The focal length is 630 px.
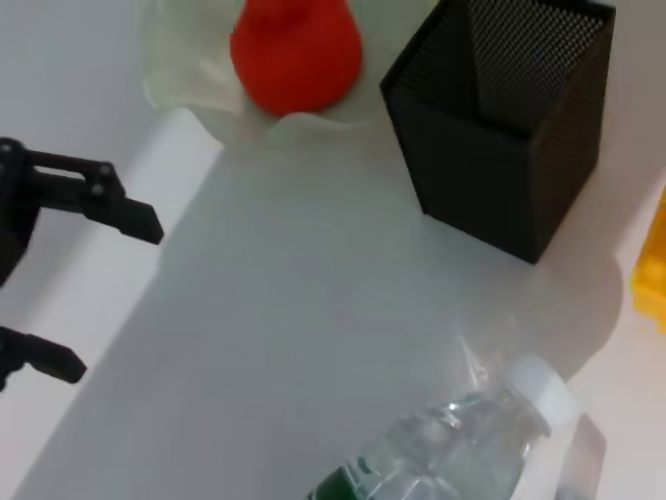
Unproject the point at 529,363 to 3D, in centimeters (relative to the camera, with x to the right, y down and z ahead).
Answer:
(8.1, 4.8, 27.2)

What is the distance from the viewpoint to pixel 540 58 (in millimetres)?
303

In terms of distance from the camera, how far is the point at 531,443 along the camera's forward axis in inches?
10.82

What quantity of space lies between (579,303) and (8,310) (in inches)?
14.04

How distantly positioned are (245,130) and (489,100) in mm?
157

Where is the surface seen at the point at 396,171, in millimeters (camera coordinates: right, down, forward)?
(35, -49, 383)

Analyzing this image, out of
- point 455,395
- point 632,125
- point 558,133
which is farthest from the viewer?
point 632,125

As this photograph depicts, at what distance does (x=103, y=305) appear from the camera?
1.324 feet

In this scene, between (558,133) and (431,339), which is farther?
(431,339)

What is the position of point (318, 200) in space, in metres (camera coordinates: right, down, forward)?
(-0.013, -0.032, 0.391)

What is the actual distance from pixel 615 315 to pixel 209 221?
0.245m

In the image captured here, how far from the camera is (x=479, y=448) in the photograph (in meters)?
0.259

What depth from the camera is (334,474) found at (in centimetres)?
27.3

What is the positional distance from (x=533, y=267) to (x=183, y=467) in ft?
0.705

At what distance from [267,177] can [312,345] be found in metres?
0.121

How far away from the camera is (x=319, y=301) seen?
0.361 metres

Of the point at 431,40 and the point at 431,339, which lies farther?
the point at 431,339

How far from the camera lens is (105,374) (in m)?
0.381

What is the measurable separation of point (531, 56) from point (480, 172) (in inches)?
2.75

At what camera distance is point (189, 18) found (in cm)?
43.7

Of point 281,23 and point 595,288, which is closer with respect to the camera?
point 595,288

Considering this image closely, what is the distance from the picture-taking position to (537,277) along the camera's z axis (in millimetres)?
331

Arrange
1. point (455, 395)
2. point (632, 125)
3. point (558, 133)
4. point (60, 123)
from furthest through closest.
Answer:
1. point (60, 123)
2. point (632, 125)
3. point (455, 395)
4. point (558, 133)
